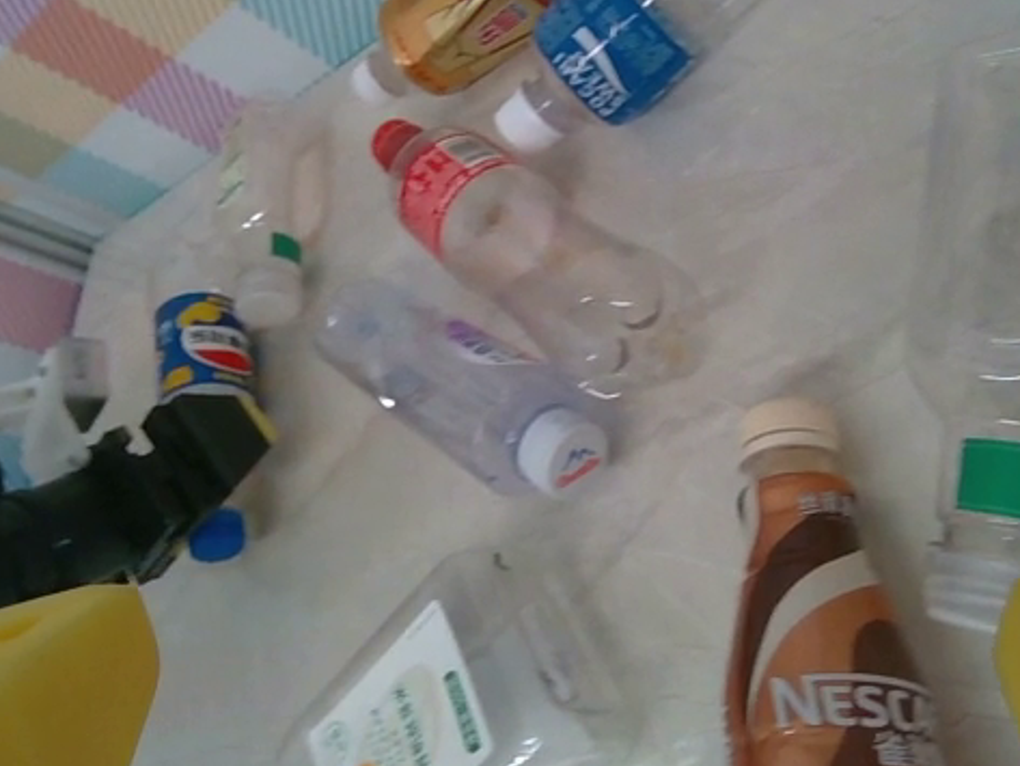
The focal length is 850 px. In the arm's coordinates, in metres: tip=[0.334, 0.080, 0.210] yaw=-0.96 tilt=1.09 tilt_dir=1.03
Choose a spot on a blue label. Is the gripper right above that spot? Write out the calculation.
Blue label: at (609, 44)
Going straight down, the gripper lands at: (1018, 695)
Error right in the picture: about -0.088 m
Error up in the picture: about 0.251 m
Picture right, in the arm's axes = (cos(yaw), sin(yaw)) = (cos(-0.96), sin(-0.96)) = (0.574, -0.819)
Picture up, in the arm's axes = (-sin(yaw), cos(yaw)) = (0.819, 0.574)
Move = error right * picture right + error up * picture up = -0.088 * (0.574, -0.819) + 0.251 * (0.819, 0.574) = (0.155, 0.216) m
Target = tip + move = (0.334, 0.080) + (0.155, 0.216) = (0.489, 0.296) m
Length of the move = sqrt(0.155^2 + 0.216^2) = 0.266 m
Lined up (within 0.02 m)? 0.266 >= 0.02, so no
